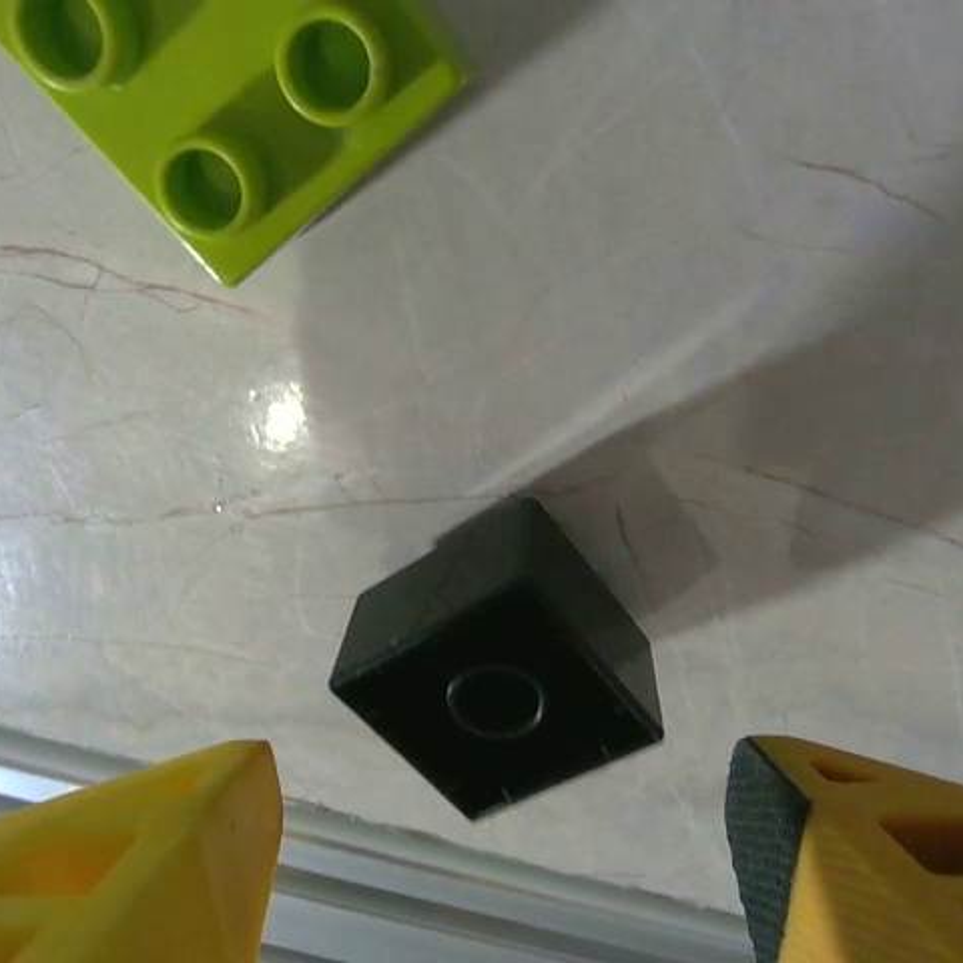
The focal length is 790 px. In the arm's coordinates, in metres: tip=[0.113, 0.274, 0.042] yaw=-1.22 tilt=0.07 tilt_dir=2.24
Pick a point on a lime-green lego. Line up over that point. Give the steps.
Lime-green lego: at (241, 111)
Where the gripper would land: (509, 720)
Error right in the image ≈ -0.023 m
Error up in the image ≈ 0.071 m
Image right, in the arm's axes = (cos(yaw), sin(yaw)) = (cos(-1.22), sin(-1.22)) = (0.344, -0.939)
Image up, in the arm's axes = (-sin(yaw), cos(yaw)) = (0.939, 0.344)
Move = error right × image right + error up × image up = -0.023 × (0.344, -0.939) + 0.071 × (0.939, 0.344) = (0.059, 0.046) m
Goal = tip + move = (0.113, 0.274) + (0.059, 0.046) = (0.172, 0.320) m
Distance to move = √(0.059² + 0.046²) = 0.075 m
Lined up already (within 0.02 m)? 0.075 ≥ 0.02, so no
